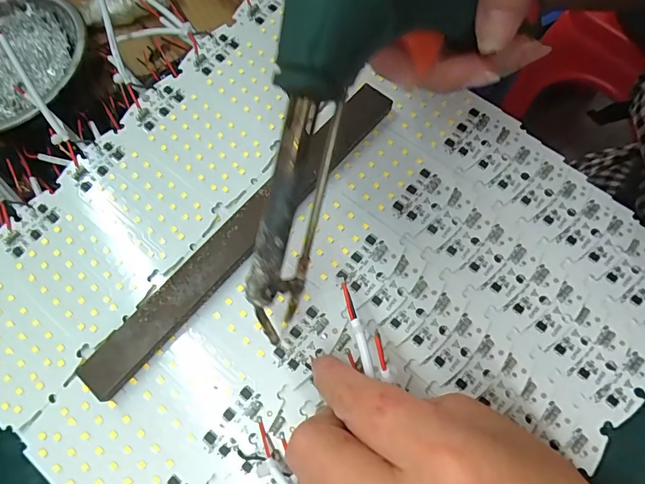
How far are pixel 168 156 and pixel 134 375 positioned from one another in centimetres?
12.1

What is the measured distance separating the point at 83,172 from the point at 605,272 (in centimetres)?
29.4

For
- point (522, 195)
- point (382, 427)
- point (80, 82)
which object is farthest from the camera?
point (80, 82)

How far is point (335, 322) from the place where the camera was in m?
0.22

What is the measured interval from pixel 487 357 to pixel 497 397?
0.02m

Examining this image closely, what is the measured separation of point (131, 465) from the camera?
19.4 centimetres

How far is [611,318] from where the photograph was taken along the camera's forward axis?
0.23 m

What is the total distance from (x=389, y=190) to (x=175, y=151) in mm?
124

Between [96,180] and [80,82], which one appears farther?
[80,82]

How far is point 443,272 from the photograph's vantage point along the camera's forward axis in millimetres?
230

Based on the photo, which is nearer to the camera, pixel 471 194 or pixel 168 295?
pixel 168 295

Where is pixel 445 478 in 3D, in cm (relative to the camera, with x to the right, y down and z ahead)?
(3.5, 6.8, 12.5)

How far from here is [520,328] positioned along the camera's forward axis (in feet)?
0.74

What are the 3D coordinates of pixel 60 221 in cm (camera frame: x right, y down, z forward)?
(-14.5, -1.1, 22.9)

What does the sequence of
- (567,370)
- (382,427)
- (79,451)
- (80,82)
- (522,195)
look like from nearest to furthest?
(382,427), (79,451), (567,370), (522,195), (80,82)

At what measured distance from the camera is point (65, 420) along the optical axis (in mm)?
200

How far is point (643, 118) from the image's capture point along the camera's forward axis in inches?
9.87

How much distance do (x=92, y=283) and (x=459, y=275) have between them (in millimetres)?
195

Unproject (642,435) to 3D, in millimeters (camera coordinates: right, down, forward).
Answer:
(154, 93, 213)

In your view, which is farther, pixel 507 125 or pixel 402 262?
pixel 507 125

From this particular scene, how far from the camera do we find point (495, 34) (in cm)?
18.2

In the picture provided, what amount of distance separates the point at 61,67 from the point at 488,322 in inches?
13.62

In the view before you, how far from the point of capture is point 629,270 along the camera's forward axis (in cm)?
23.8
